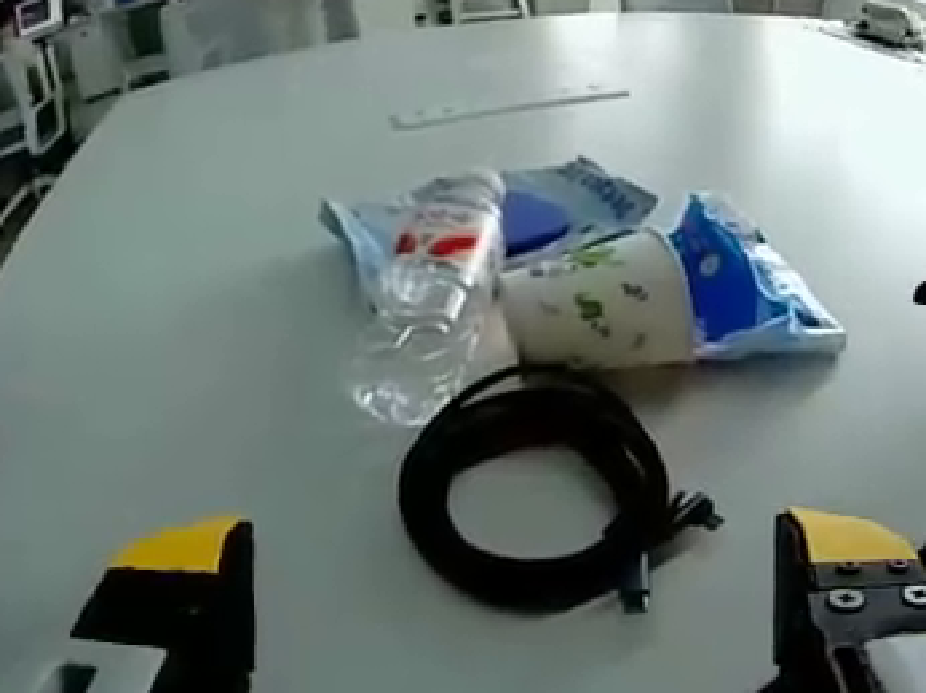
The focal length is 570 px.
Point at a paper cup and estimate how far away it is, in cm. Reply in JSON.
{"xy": [595, 306], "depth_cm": 25.0}
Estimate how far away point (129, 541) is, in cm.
19.1
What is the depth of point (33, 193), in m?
2.16
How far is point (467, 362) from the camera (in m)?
0.29
